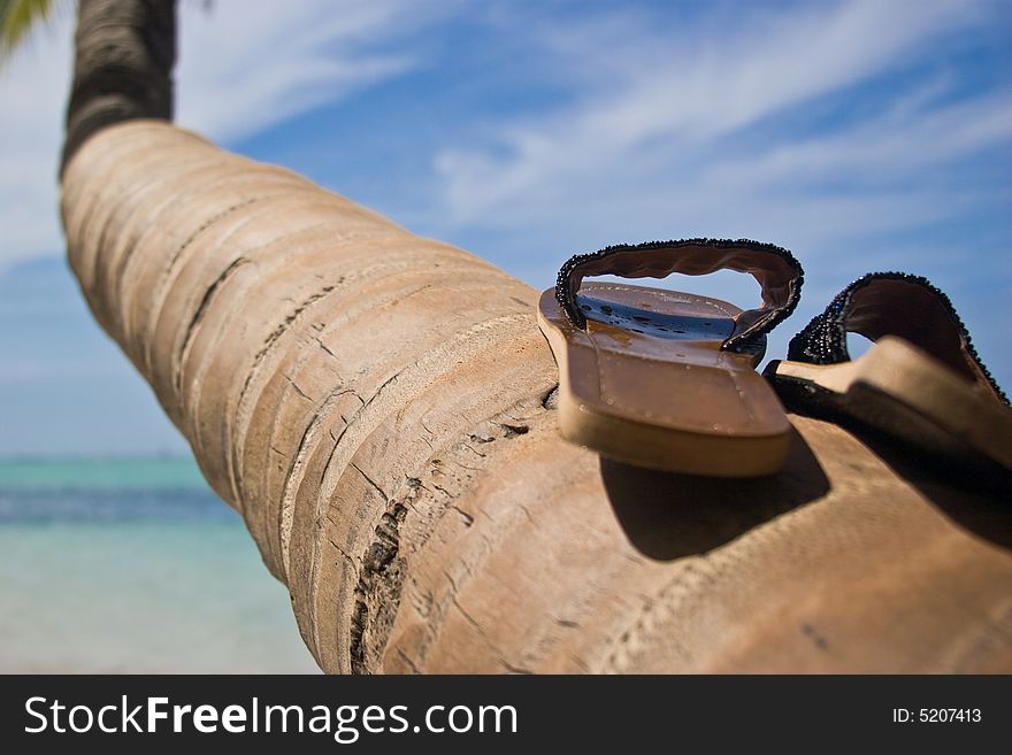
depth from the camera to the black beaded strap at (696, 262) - 0.59 m
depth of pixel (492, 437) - 0.54 m
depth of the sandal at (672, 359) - 0.50 m
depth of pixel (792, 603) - 0.43 m
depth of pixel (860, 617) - 0.42 m
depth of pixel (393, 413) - 0.59 m
